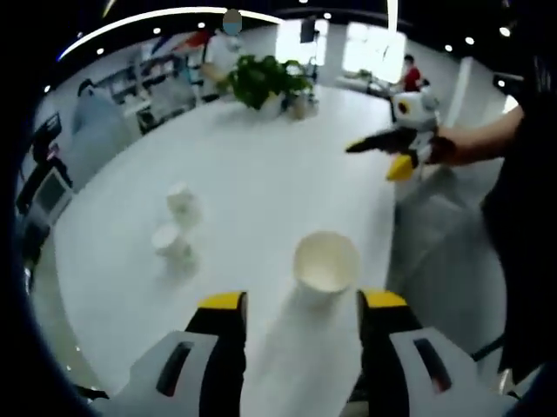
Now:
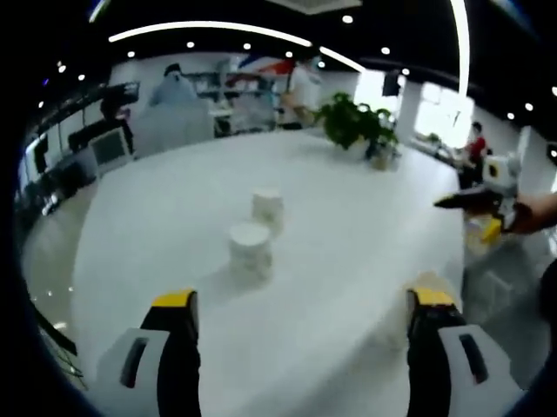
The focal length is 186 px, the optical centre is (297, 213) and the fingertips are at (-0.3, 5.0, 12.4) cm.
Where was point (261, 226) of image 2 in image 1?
[173, 224]
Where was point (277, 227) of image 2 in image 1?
[192, 217]
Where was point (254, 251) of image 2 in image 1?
[172, 250]
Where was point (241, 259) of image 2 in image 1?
[166, 259]
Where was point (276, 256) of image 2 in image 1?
[196, 247]
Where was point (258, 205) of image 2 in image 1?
[171, 203]
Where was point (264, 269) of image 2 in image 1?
[187, 263]
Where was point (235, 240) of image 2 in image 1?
[155, 245]
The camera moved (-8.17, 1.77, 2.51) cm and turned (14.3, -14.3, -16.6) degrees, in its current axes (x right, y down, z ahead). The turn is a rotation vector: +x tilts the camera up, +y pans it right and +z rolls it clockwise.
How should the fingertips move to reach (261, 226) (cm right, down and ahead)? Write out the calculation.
Same point in image 1: (173, 224)
Lens distortion: too large to triangulate
Depth by eye: about 23.5 cm
Right of the camera: about -4.7 cm
Down from the camera: about 1.7 cm
Offset = (right, down, depth) - fingertips = (-4.7, 1.7, 23.5) - (-0.3, 5.0, 12.4) = (-4.4, -3.3, 11.1) cm
Between the fingers? no
